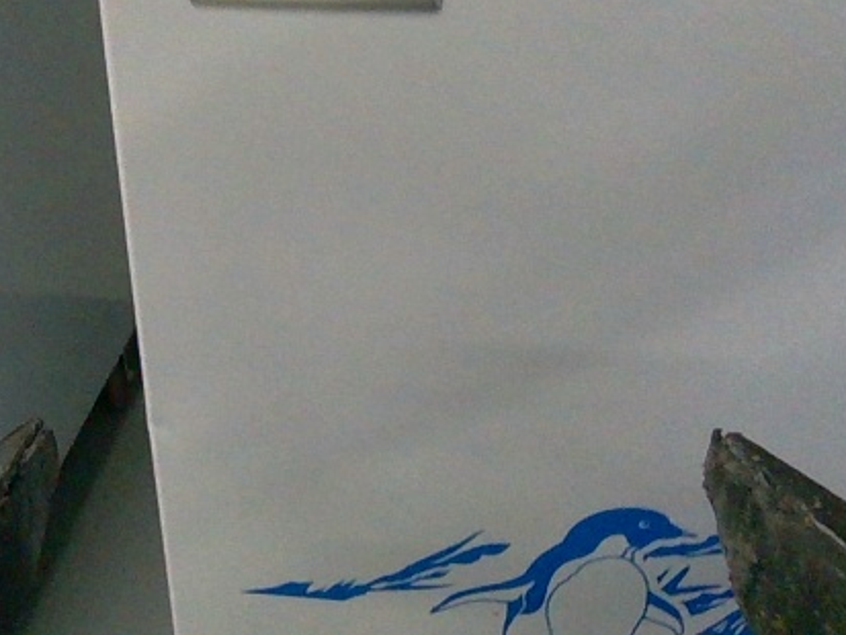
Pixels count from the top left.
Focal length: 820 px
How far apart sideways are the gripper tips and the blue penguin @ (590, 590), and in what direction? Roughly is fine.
11cm to the right
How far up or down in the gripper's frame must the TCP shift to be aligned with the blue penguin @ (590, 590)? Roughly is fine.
20cm down
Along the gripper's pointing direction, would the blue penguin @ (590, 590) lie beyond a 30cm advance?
no
